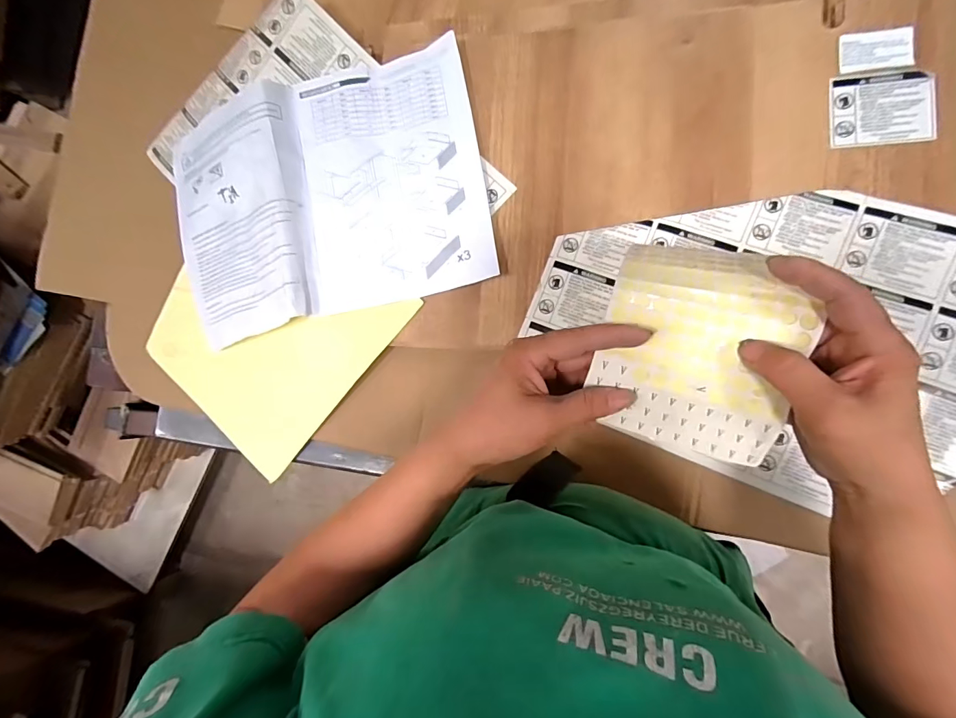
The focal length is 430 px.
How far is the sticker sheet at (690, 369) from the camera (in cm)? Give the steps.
Edges: (613, 288), (814, 350)
Physical size ≈ 14.6 cm
Size in pixels = sqrt((814 - 613)^2 + (350 - 288)^2) = 210 px
Distance = focal length * physical size / size in pixels = 430 * 14.6 / 210 = 29.9 cm
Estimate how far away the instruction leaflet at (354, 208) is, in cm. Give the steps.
Edges: (180, 237), (480, 160)
Physical size ≈ 36.0 cm
Size in pixels = sqrt((480 - 180)^2 + (237 - 160)^2) = 310 px
Distance = focal length * physical size / size in pixels = 430 * 36.0 / 310 = 49.9 cm
